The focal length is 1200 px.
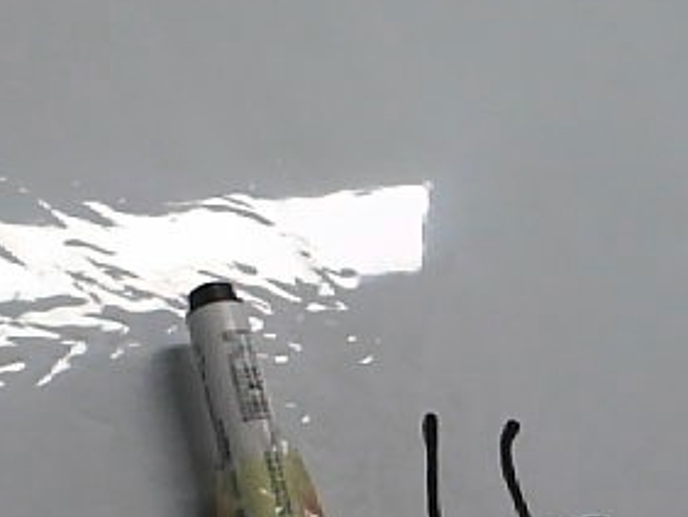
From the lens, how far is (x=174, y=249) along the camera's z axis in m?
0.348

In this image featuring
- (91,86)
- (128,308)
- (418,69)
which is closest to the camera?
(128,308)

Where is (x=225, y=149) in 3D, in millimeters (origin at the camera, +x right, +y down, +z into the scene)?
(-36, -33, 370)

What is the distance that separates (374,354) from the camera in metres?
0.357

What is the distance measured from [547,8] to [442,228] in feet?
0.379

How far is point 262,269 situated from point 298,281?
0.012 m

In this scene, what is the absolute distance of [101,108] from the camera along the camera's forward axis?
1.180 ft

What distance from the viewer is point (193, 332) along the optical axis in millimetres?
315

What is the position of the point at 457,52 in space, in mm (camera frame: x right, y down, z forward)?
(40, -73, 425)

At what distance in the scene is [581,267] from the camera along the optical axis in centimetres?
40.3

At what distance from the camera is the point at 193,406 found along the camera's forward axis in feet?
1.079

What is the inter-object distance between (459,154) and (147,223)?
114mm

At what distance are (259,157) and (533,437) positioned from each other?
0.396ft

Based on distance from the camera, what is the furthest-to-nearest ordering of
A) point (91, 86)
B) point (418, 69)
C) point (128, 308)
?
point (418, 69)
point (91, 86)
point (128, 308)

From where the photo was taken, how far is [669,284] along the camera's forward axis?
1.362 ft

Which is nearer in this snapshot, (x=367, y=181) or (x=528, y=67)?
(x=367, y=181)

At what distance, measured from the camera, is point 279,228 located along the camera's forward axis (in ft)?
1.196

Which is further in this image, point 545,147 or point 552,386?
point 545,147

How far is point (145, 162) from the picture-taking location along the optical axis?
1.172 feet

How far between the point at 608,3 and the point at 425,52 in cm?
9.3

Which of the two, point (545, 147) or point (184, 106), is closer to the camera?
point (184, 106)

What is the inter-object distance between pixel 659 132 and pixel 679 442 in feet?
0.404

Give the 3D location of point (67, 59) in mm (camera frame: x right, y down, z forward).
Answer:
(-82, -59, 363)
